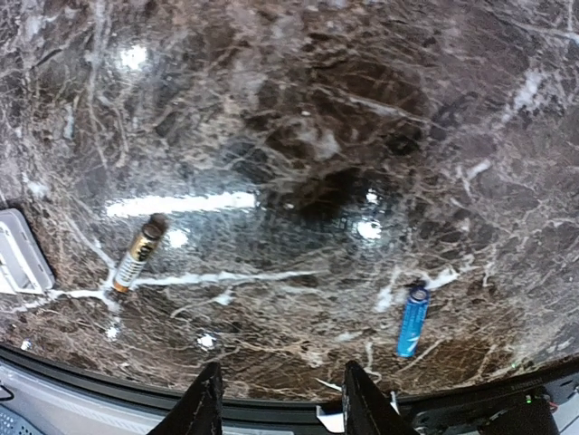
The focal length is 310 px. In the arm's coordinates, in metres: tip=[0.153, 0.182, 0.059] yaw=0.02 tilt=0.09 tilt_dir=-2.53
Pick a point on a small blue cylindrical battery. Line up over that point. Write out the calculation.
Small blue cylindrical battery: at (419, 298)
Spot straight below the gripper: (290, 281)
Gap right in the picture ≈ 0.058 m
Gap up in the picture ≈ -0.002 m
Picture right, in the arm's axes = (cos(yaw), sin(yaw)) = (cos(0.02), sin(0.02)) = (1.000, 0.020)
Picture up, in the arm's axes = (-sin(yaw), cos(yaw)) = (-0.020, 1.000)
Move = gap right × picture right + gap up × picture up = 0.058 × (1.000, 0.020) + (-0.002) × (-0.020, 1.000) = (0.058, -0.001) m
Goal = tip + move = (0.153, 0.182) + (0.058, -0.001) = (0.211, 0.181) m
Length of the move = √(0.058² + (-0.001)²) = 0.058 m
Lined up to begin with (within 0.02 m)? 0.058 ≥ 0.02, so no
